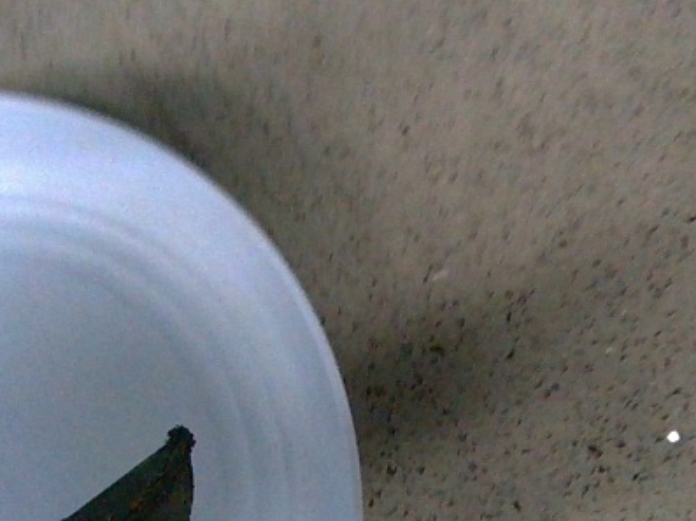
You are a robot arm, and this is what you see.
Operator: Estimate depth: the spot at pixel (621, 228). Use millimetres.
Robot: 200 mm
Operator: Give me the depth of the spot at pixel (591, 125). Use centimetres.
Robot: 21.2 cm
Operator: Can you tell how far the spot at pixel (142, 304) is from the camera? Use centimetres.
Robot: 19.2 cm
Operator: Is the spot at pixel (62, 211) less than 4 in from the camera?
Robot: No
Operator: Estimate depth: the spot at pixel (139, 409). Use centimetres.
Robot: 18.5 cm
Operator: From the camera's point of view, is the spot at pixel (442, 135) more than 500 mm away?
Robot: No
